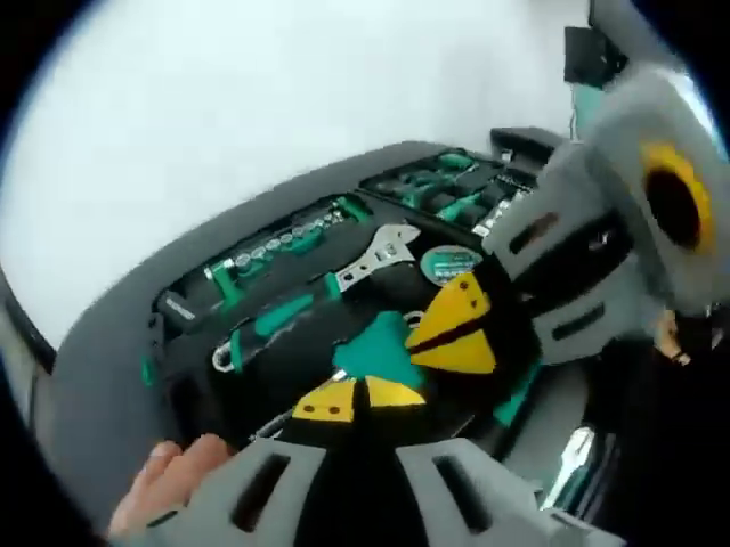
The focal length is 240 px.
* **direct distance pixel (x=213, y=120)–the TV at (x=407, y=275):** Can't see any TV
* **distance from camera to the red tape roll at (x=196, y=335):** Not visible
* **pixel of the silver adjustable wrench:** (x=373, y=254)
